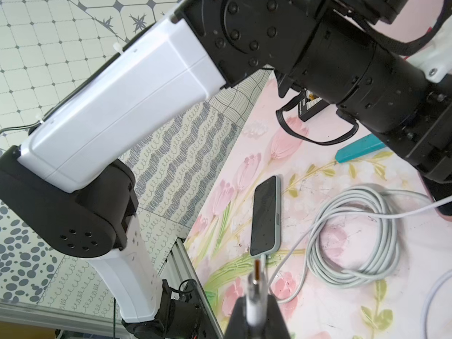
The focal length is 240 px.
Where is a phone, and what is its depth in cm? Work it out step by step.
Position in the image: (267, 192)
Endpoints: (264, 254), (270, 177)
Size in the image = √((270 - 264)² + (254 - 177)²) = 77 px
True size ≈ 14.8 cm
Distance = focal length · true size / size in the image = 240 · 14.8 / 77 = 46.1 cm
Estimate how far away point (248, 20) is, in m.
0.158
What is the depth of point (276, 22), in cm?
16.0
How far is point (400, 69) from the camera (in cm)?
19.1
